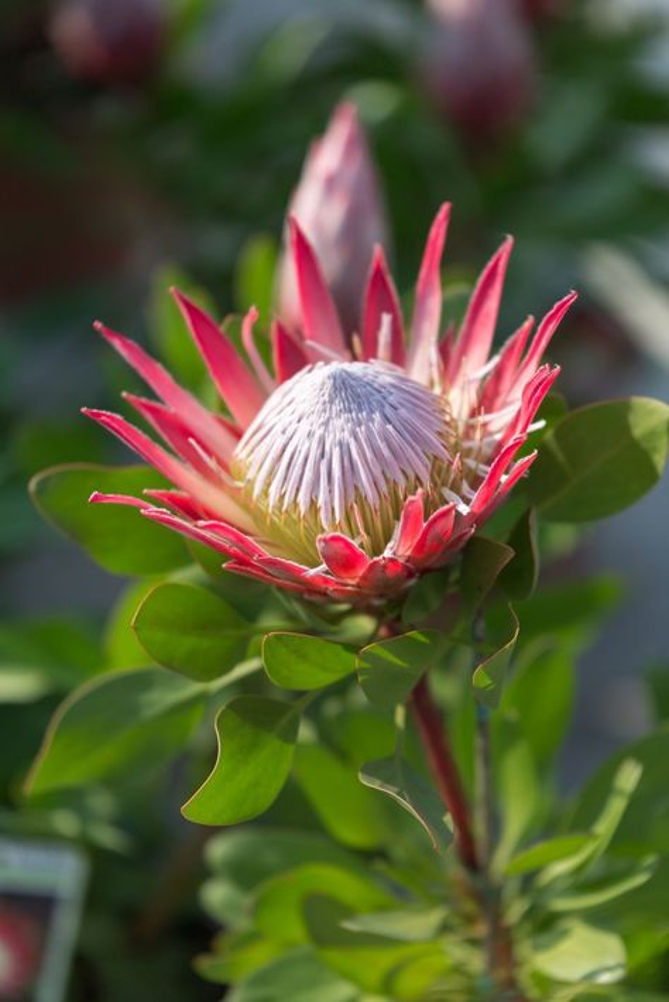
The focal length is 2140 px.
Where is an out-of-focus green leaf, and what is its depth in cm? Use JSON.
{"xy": [116, 728], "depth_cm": 70.7}
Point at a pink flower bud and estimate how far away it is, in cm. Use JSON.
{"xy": [336, 219], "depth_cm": 82.5}
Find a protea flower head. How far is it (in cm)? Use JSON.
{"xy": [343, 431], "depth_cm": 63.4}
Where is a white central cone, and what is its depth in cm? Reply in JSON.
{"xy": [340, 455], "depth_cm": 63.4}
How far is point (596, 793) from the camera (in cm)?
74.1
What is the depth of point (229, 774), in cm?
63.0
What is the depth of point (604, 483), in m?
0.662
